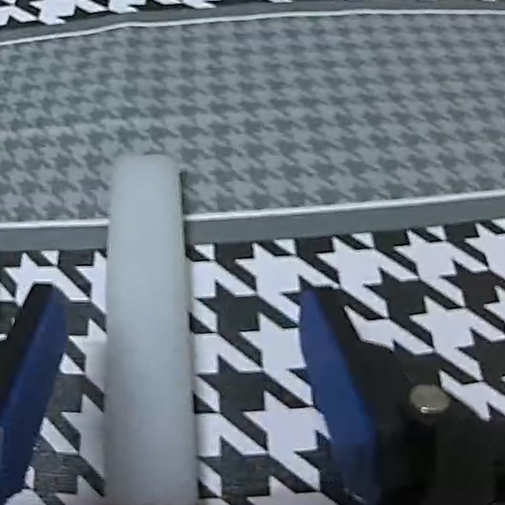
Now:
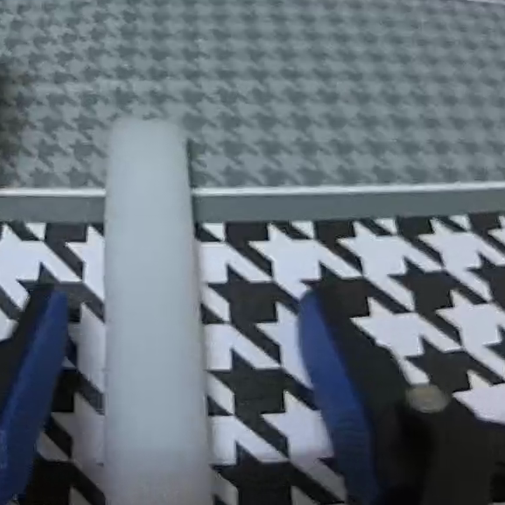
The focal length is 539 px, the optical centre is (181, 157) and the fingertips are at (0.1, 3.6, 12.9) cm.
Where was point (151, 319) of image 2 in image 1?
[144, 330]
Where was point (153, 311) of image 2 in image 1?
[145, 325]
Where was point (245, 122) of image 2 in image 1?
[235, 151]
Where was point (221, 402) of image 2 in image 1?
[208, 401]
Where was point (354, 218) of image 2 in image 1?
[332, 234]
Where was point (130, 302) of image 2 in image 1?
[125, 318]
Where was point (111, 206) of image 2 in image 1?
[112, 235]
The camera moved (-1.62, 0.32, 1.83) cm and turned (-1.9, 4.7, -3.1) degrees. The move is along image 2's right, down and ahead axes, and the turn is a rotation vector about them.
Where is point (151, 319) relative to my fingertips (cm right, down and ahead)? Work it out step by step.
In image 1: (144, 330)
Lens distortion: small
Corrected for the turn = (144, 330) rotated by (1.9, -4.7, 3.1) degrees = (91, 309)
Disparity in x = 91 - 151 = -60 px
Pixels from centre = 91 - 181 = -90 px
Depth = (focal length * move right - pixels from centre * move ahead) / disparity = (539 * (-1.62) - (-90) * 1.83) / (-60) = (-873.18 - (-164.7)) / (-60) = -708.48 / (-60) = 11.8 cm
Right of the camera ~ -0.7 cm
Down from the camera ~ 3.7 cm
Offset = (right, down, depth) - fingertips = (-0.7, 3.7, 11.8) - (0.1, 3.6, 12.9) = (-0.8, 0.1, -1.1) cm
Is that point where the fingertips would close? yes
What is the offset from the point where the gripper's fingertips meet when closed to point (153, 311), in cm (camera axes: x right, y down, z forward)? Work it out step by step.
In image 1: (145, 325)
Lens distortion: small
Corrected for the turn = (145, 325) rotated by (1.9, -4.7, 3.1) degrees = (92, 304)
Disparity in x = 92 - 153 = -61 px
Pixels from centre = 92 - 181 = -89 px
Depth = (focal length * move right - pixels from centre * move ahead) / disparity = (539 * (-1.62) - (-89) * 1.83) / (-61) = (-873.18 - (-162.87)) / (-61) = -710.31 / (-61) = 11.6 cm
Right of the camera = (x - centre x) * depth / focal length = (153 - 181) * 11.6 / 539 = -0.6 cm
Down from the camera = (y - centre y) * depth / focal length = (311 - 157) * 11.6 / 539 = 3.3 cm
Offset = (right, down, depth) - fingertips = (-0.6, 3.3, 11.6) - (0.1, 3.6, 12.9) = (-0.7, -0.3, -1.3) cm
Is that point where the fingertips would close? yes
